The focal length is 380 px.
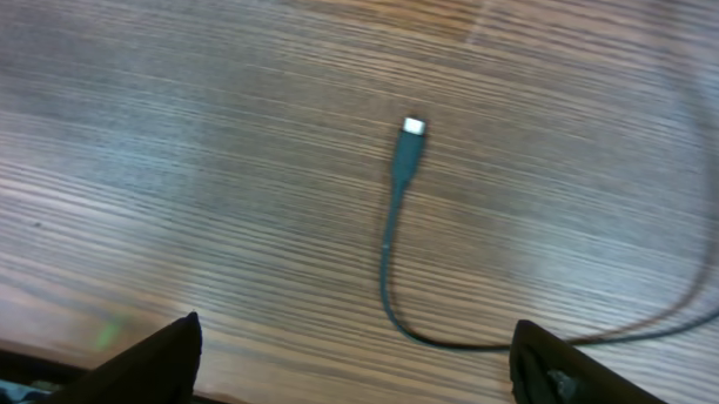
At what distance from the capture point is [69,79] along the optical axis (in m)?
0.190

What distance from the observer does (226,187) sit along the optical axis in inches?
8.46

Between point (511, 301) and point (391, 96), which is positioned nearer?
point (391, 96)

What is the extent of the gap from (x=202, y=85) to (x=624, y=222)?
0.724 feet

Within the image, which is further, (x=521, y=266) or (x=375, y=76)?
(x=521, y=266)

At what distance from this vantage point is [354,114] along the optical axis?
18.1cm

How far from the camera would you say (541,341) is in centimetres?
8.1

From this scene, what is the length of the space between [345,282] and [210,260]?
9.0 cm

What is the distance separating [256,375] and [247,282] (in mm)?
113

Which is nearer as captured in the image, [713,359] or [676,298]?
[676,298]

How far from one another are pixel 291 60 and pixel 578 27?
11.8cm

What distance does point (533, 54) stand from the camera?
0.156 m

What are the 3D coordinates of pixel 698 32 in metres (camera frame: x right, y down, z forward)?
(0.128, -0.064, 0.144)

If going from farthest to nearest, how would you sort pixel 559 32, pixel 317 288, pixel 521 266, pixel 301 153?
pixel 317 288 > pixel 521 266 > pixel 301 153 > pixel 559 32

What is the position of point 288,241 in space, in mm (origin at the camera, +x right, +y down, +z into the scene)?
(-43, 24, 231)

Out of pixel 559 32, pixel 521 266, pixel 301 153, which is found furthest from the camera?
pixel 521 266

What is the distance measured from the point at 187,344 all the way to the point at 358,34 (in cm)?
13.3

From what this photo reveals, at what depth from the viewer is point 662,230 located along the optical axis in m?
0.192

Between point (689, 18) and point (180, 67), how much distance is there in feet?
0.694

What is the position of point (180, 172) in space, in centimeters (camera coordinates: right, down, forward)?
(-10.1, -1.7, 21.4)

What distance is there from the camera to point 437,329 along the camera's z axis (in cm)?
25.7

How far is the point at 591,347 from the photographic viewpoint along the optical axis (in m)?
0.246

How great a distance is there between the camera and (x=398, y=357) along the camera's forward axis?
0.919 ft
